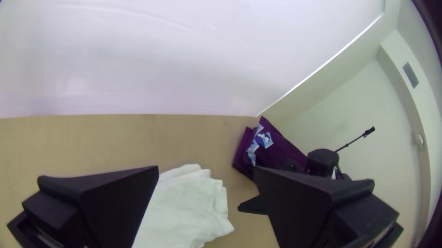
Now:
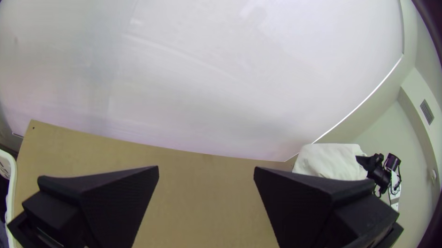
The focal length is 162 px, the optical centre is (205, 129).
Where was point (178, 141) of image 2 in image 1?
[124, 105]
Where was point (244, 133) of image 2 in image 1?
[197, 87]
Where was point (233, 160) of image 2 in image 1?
[183, 117]
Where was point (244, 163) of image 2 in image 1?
[198, 121]
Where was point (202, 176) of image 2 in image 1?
[143, 140]
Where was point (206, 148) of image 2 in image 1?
[158, 109]
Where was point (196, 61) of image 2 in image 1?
[118, 8]
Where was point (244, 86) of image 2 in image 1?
[184, 28]
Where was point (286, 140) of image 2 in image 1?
[252, 93]
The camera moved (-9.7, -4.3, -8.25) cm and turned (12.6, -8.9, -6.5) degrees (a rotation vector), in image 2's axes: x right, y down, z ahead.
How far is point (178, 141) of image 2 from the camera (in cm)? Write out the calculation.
In image 1: (124, 105)
Lens distortion: too large to triangulate
Depth ≈ 69.2 cm
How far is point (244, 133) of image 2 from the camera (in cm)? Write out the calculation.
In image 1: (197, 87)
Lens distortion: small
With the camera's turn undone = (197, 87) rotated by (-12.6, 8.9, 6.5) degrees = (225, 124)
Disparity in x = 225 - 244 = -19 px
Pixels from centre = 225 - 205 = 20 px
Depth = (focal length · move right - pixels from centre · move ahead) / disparity = (162 · (-9.7) - 20 · (-8.25)) / (-19) = (-1571.4 - (-165)) / (-19) = -1406.4 / (-19) = 74.0 cm
